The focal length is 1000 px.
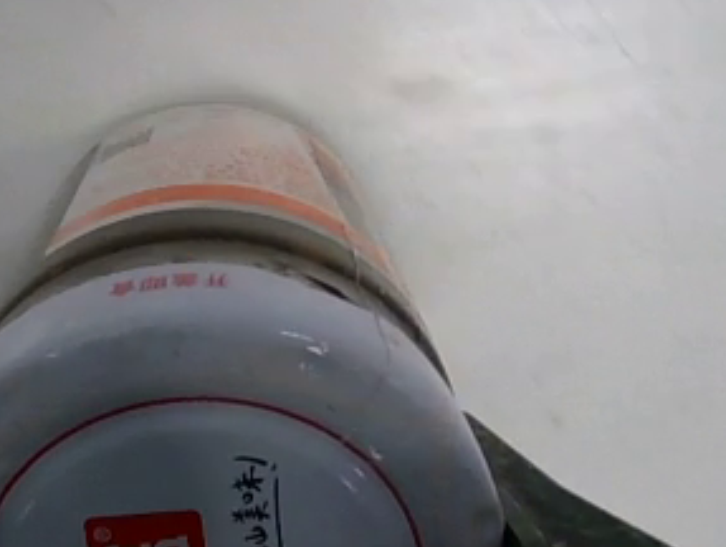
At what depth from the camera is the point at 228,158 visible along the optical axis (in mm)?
136

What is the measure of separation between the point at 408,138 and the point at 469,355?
0.048m

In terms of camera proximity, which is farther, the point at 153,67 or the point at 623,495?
the point at 623,495

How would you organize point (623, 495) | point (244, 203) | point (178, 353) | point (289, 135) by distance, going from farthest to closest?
1. point (623, 495)
2. point (289, 135)
3. point (244, 203)
4. point (178, 353)

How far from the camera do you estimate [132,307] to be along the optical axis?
8.9cm

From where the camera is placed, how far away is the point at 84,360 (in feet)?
0.286

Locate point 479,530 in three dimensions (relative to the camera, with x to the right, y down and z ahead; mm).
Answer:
(11, 25, 98)

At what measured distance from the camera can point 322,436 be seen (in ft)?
0.298

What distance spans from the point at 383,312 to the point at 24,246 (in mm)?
100

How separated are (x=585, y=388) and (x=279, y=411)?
5.25 inches

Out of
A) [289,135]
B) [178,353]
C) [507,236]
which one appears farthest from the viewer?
[507,236]

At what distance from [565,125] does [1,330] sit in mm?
121

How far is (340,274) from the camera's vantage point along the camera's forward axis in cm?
10.5

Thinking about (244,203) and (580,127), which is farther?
(580,127)

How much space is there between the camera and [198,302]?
0.293ft

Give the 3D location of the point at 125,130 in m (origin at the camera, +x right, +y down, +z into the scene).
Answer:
(-0.040, -0.024, 0.166)

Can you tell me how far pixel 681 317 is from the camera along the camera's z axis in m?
0.208

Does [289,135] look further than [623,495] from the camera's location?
No

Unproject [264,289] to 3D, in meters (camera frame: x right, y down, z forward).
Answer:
(-0.009, 0.002, 0.092)

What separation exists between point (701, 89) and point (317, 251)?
0.107 meters

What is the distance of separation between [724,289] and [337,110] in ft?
0.287

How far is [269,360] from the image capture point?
89mm

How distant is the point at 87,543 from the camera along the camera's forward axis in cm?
9.1
